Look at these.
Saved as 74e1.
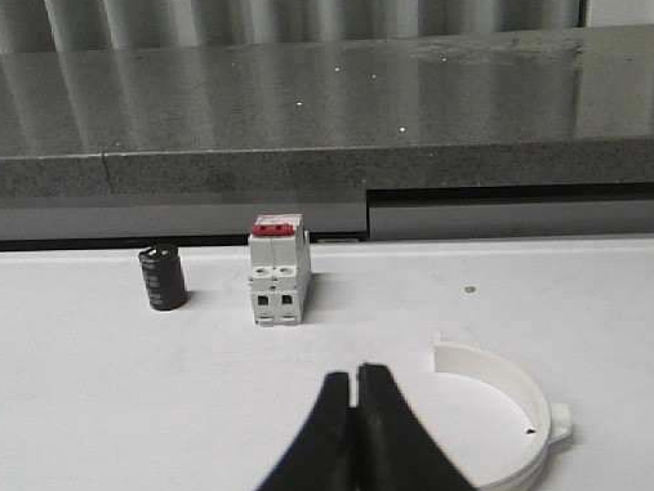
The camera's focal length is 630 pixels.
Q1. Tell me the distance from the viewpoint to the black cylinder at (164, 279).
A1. Its depth is about 49.8cm.

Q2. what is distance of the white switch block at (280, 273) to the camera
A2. I'd say 46.4cm.

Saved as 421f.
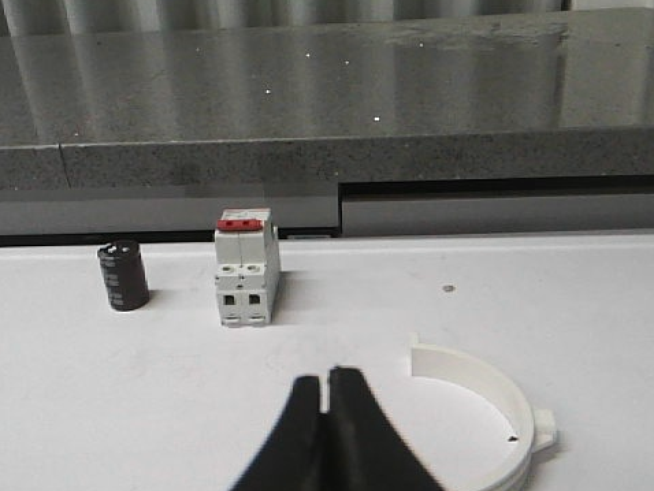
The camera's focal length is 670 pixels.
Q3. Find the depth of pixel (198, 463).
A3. 36.3cm from the camera.

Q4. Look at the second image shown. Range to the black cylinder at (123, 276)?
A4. It's 49.2cm away.

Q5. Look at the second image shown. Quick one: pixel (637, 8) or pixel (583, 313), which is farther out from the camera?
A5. My answer is pixel (637, 8).

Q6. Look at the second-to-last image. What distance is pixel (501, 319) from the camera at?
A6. About 46.6cm from the camera.

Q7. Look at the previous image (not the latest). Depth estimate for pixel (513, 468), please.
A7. Roughly 31.2cm from the viewpoint.

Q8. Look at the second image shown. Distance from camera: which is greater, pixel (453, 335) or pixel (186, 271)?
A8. Probably pixel (186, 271).

